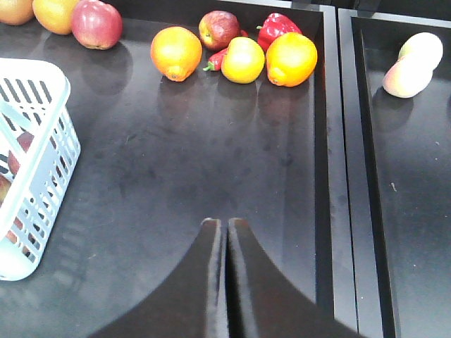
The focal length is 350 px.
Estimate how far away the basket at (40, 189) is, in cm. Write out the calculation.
Real span ≈ 26.5 cm
Edges: (40, 60), (40, 262)
Span in the image = 262 - 60 = 202 px
Distance = focal length · real span / span in the image = 350 · 26.5 / 202 = 45.9 cm
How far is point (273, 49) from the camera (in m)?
0.631
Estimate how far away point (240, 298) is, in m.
0.073
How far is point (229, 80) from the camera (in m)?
0.681
